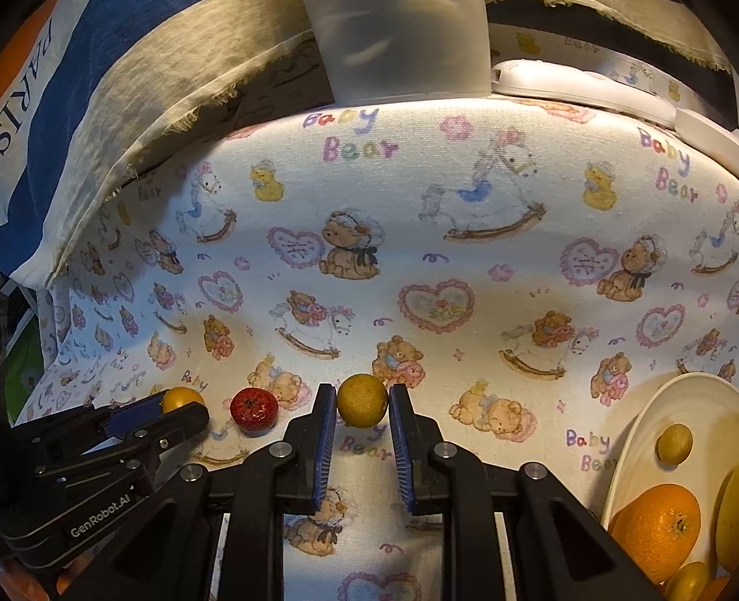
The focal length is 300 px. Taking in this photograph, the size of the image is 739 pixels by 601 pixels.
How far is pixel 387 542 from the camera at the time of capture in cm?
10.2

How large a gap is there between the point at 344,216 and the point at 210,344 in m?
0.152

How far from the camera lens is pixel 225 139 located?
11.2 cm

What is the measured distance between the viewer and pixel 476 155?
89mm

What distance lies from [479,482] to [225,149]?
0.155 m

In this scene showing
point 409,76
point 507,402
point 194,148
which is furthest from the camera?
point 507,402

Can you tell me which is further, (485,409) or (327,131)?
(485,409)

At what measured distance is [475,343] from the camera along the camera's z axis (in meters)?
0.146

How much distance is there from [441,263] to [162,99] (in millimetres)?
140

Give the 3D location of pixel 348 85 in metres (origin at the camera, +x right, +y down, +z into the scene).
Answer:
(-0.008, -0.091, 0.102)

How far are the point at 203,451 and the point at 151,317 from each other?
5.40 inches

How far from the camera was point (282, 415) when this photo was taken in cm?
16.4

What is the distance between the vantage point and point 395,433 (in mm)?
92

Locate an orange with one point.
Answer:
[655, 524]

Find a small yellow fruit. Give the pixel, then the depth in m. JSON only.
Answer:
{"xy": [363, 399], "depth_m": 0.114}

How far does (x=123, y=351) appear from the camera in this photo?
0.230 metres

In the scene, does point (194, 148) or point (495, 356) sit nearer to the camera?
point (194, 148)

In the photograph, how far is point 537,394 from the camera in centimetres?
14.2

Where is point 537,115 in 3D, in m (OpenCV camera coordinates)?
(0.058, -0.064, 0.076)
